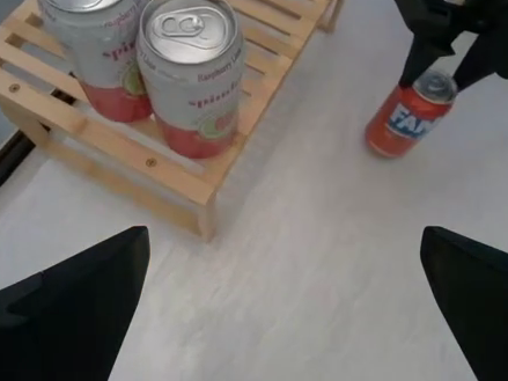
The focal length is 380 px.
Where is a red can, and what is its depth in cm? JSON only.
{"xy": [418, 104], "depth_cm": 40.3}
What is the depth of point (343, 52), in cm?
57.1
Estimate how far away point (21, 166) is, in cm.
46.8
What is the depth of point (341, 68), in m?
0.56
